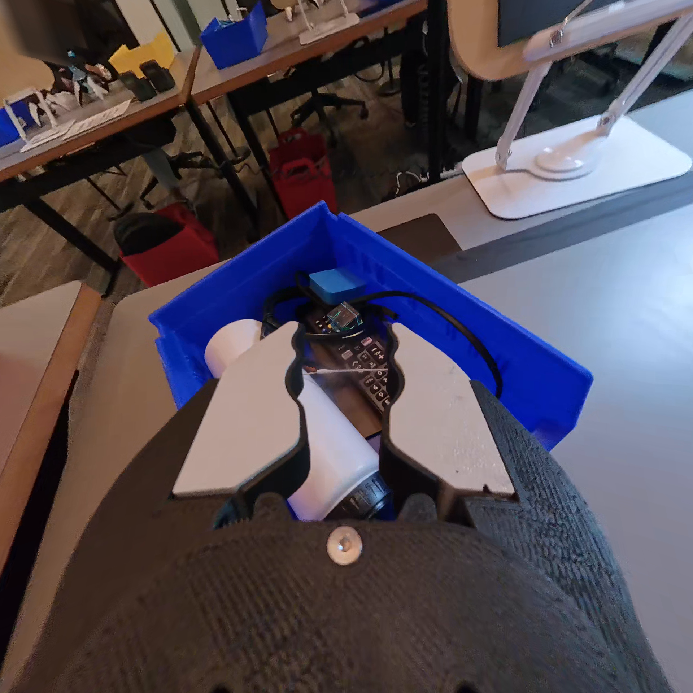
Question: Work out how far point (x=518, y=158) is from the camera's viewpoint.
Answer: It's roughly 0.414m from the lens.

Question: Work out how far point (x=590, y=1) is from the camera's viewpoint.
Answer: It's roughly 0.238m from the lens.

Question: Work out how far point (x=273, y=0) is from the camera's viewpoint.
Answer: It's roughly 1.066m from the lens.

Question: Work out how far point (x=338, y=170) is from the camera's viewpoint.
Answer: It's roughly 1.919m from the lens.

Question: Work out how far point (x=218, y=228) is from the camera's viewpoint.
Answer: It's roughly 1.926m from the lens.

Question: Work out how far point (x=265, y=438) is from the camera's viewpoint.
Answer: It's roughly 0.073m from the lens.

